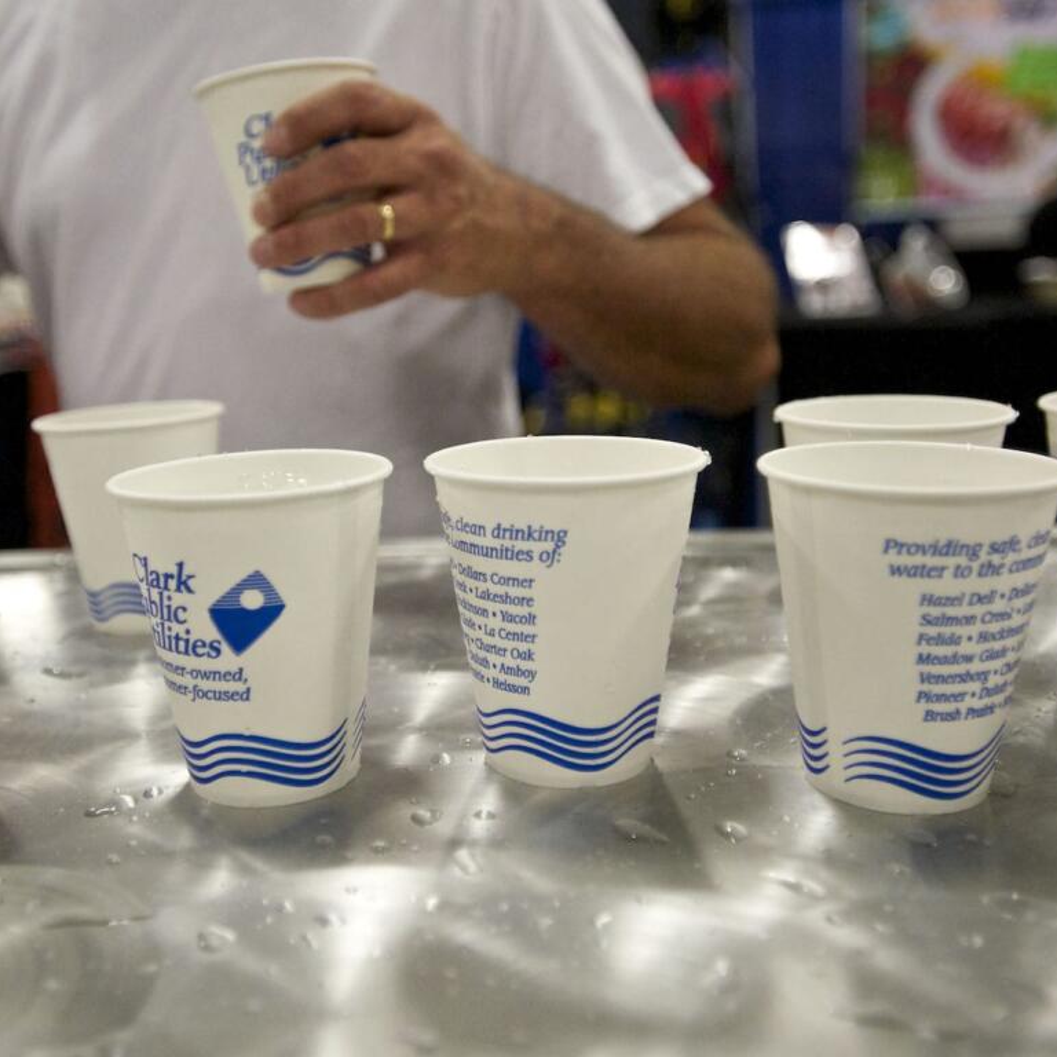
(1) depth from camera for the white paper cup seen at x=907, y=610
Solution: 34.1 cm or so.
(2) How long would a straight line from pixel x=970, y=686 to pixel x=549, y=650 be?
Solution: They're about 10.2 cm apart.
(3) Compute the norm of the vector from pixel x=292, y=247 to the white paper cup seen at x=907, y=610.
Solution: About 24.7 cm.
